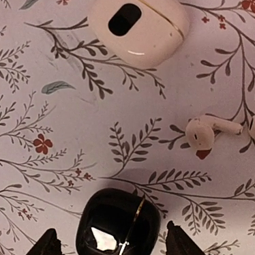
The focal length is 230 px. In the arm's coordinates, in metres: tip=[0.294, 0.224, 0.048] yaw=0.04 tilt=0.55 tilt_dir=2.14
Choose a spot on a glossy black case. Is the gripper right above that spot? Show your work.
Glossy black case: pixel (123, 220)
Where the gripper would land: (123, 222)
Gap right in the picture ~ 0.000 m
Gap up in the picture ~ 0.001 m
Picture right, in the arm's axes = (cos(yaw), sin(yaw)) = (cos(0.04), sin(0.04)) = (0.999, 0.040)
Picture up, in the arm's axes = (-sin(yaw), cos(yaw)) = (-0.040, 0.999)
Move = gap right * picture right + gap up * picture up = 0.000 * (0.999, 0.040) + 0.001 * (-0.040, 0.999) = (0.000, 0.001) m
Goal = tip + move = (0.294, 0.224) + (0.000, 0.001) = (0.294, 0.225) m
Distance to move = sqrt(0.000**2 + 0.001**2) = 0.001 m
Lined up (within 0.02 m)? 0.001 < 0.02, so yes
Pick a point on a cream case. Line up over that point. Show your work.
Cream case: pixel (138, 20)
Where the gripper would land: (123, 222)
Gap right in the picture ~ 0.011 m
Gap up in the picture ~ 0.102 m
Picture right, in the arm's axes = (cos(yaw), sin(yaw)) = (cos(0.04), sin(0.04)) = (0.999, 0.040)
Picture up, in the arm's axes = (-sin(yaw), cos(yaw)) = (-0.040, 0.999)
Move = gap right * picture right + gap up * picture up = 0.011 * (0.999, 0.040) + 0.102 * (-0.040, 0.999) = (0.007, 0.102) m
Goal = tip + move = (0.294, 0.224) + (0.007, 0.102) = (0.301, 0.326) m
Distance to move = sqrt(0.007**2 + 0.102**2) = 0.102 m
Lined up before moving (within 0.02 m)? 0.102 >= 0.02, so no
